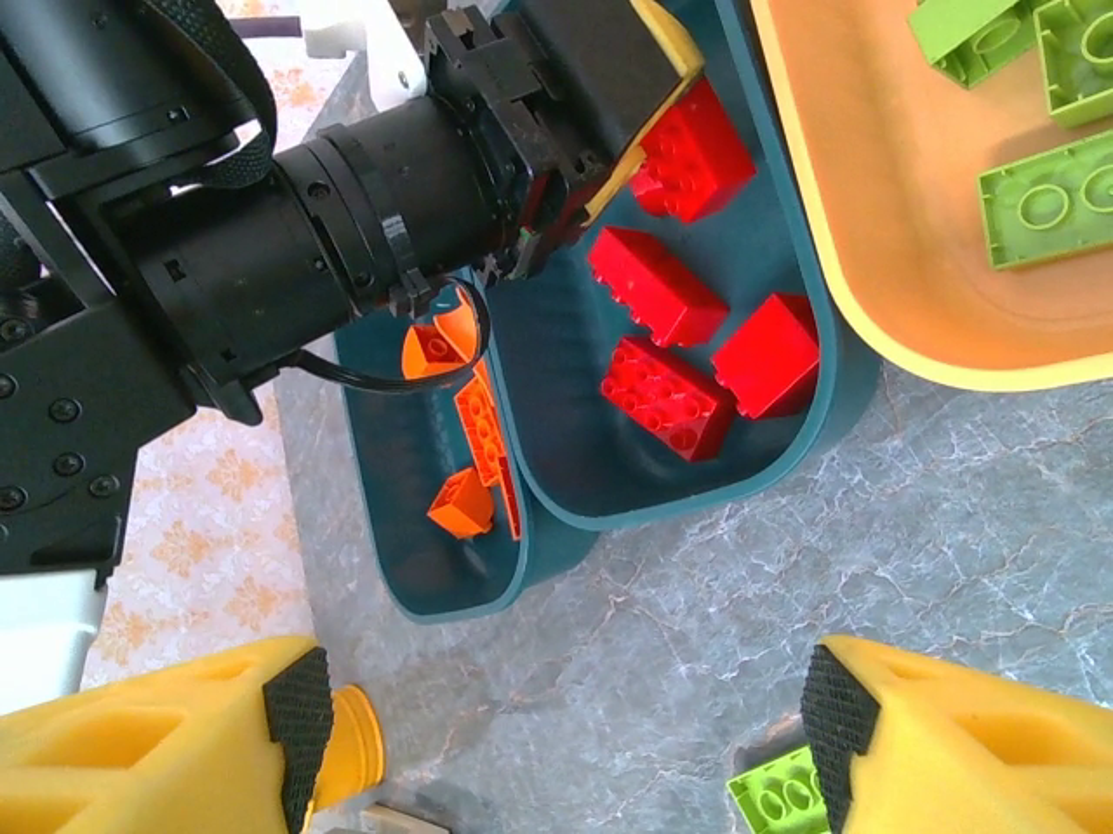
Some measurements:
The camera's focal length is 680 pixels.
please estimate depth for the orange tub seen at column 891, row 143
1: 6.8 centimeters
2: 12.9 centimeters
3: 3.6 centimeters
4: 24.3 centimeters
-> 4
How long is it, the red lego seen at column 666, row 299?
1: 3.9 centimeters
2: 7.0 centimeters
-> 2
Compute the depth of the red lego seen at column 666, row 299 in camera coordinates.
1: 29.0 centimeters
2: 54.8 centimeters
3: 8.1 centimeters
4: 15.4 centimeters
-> 1
